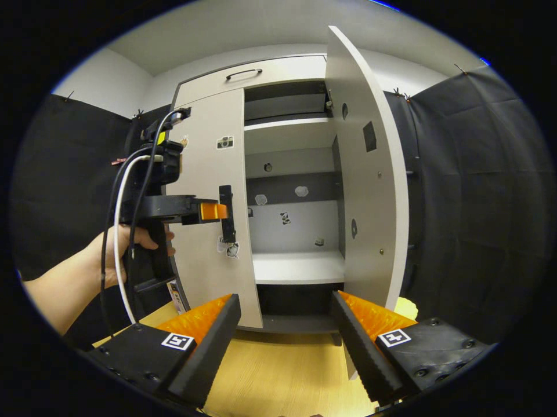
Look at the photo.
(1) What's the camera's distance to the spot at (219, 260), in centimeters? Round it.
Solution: Around 43 cm
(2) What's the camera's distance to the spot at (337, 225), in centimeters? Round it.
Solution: Around 65 cm
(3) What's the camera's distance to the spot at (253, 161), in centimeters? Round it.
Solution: Around 69 cm
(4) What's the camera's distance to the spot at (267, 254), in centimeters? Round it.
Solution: Around 66 cm
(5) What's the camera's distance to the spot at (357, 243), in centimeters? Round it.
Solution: Around 30 cm
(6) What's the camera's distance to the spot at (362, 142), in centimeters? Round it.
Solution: Around 22 cm
